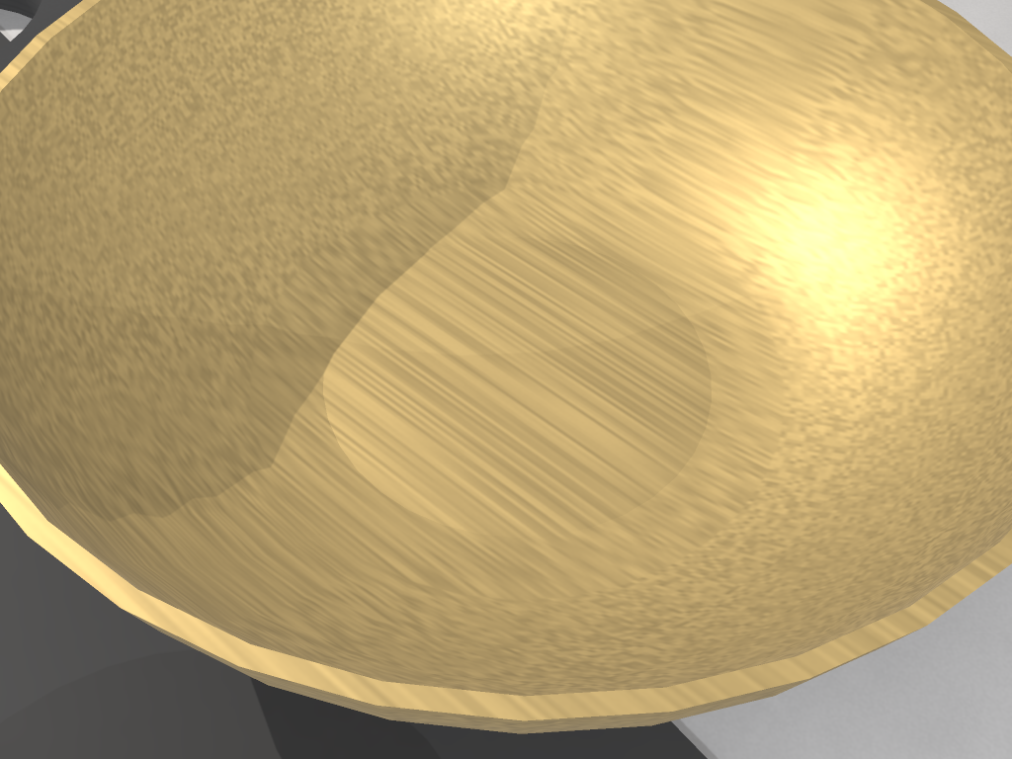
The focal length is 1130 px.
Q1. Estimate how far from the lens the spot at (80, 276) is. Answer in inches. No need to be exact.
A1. Around 8 in

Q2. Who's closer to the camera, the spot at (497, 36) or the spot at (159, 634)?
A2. The spot at (159, 634)

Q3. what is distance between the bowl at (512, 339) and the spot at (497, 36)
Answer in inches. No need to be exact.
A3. Around 3 in

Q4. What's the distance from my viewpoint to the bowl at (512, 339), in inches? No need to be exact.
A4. Around 9 in

